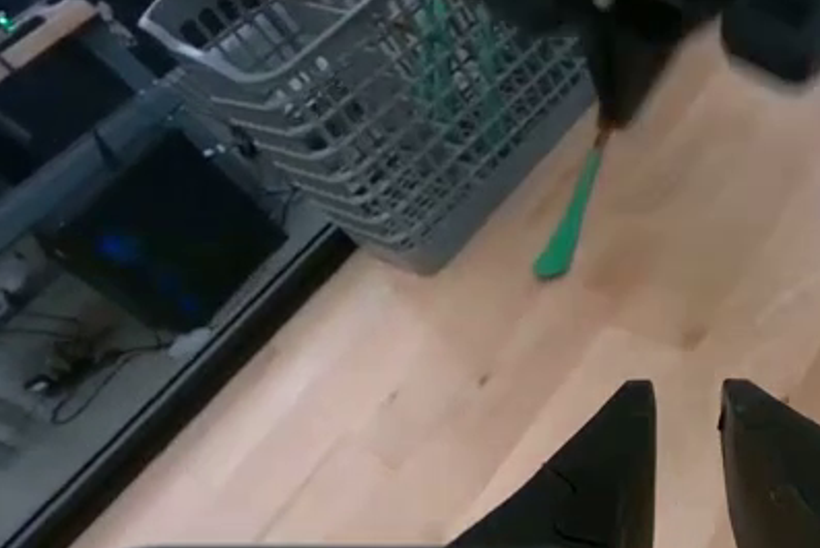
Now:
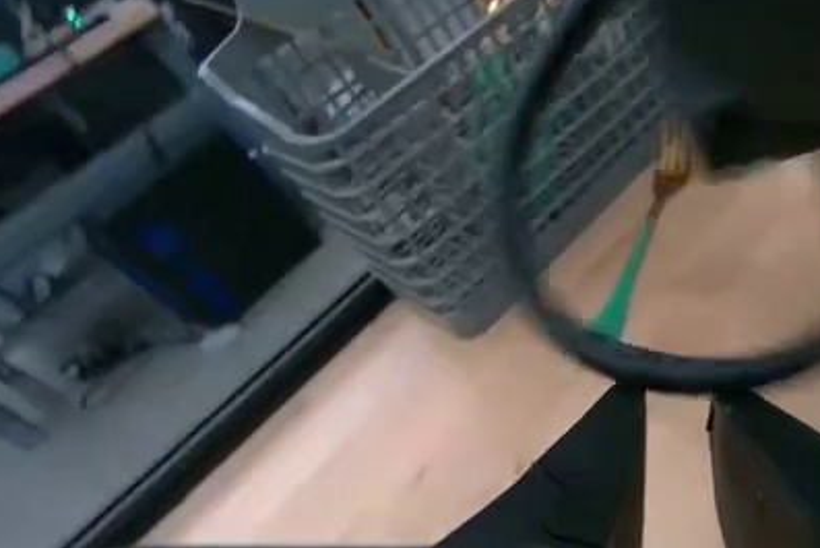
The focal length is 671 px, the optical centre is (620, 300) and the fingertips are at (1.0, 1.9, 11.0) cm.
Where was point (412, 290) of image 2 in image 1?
[371, 230]
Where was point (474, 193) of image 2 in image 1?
[423, 131]
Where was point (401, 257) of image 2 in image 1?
[357, 195]
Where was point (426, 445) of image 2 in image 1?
[392, 378]
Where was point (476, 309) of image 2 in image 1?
[435, 244]
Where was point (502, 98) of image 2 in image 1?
[441, 38]
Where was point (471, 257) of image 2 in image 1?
[426, 192]
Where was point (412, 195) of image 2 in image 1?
[361, 128]
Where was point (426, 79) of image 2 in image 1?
[367, 14]
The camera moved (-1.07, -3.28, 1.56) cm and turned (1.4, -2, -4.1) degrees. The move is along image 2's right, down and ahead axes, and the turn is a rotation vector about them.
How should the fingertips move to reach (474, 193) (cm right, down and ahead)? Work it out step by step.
Same point in image 1: (423, 131)
Lens distortion: small
With the camera's turn undone = (423, 131) rotated by (-1.4, 2, 4.1) degrees = (461, 137)
Disparity in y = 137 - 193 = -56 px
Pixels from centre = 137 - 300 = -163 px
Depth = (focal length * move down - pixels from centre * move ahead) / disparity = (671 * (-3.28) - (-163) * 1.56) / (-56) = (-2200.88 - (-254.28)) / (-56) = -1946.6 / (-56) = 34.8 cm
Right of the camera = (x - centre x) * depth / focal length = (474 - 620) * 34.8 / 671 = -7.6 cm
Down from the camera = (y - centre y) * depth / focal length = (193 - 300) * 34.8 / 671 = -5.5 cm
From the fingertips = (right, down, depth) - fingertips = (-7.6, -5.5, 34.8) - (1.0, 1.9, 11.0) = (-8.6, -7.4, 23.8) cm
Is that point where the fingertips would close? no
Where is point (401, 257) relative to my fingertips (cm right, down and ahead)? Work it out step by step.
Same point in image 1: (357, 195)
Lens distortion: small
With the camera's turn undone = (357, 195) rotated by (-1.4, 2, 4.1) degrees = (392, 196)
Disparity in y = 196 - 257 = -61 px
Pixels from centre = 196 - 300 = -104 px
Depth = (focal length * move down - pixels from centre * move ahead) / disparity = (671 * (-3.28) - (-104) * 1.56) / (-61) = (-2200.88 - (-162.24)) / (-61) = -2038.64 / (-61) = 33.4 cm
Right of the camera = (x - centre x) * depth / focal length = (401 - 620) * 33.4 / 671 = -10.9 cm
Down from the camera = (y - centre y) * depth / focal length = (257 - 300) * 33.4 / 671 = -2.1 cm
From the fingertips = (right, down, depth) - fingertips = (-10.9, -2.1, 33.4) - (1.0, 1.9, 11.0) = (-11.9, -4.0, 22.4) cm
Is that point where the fingertips would close? no
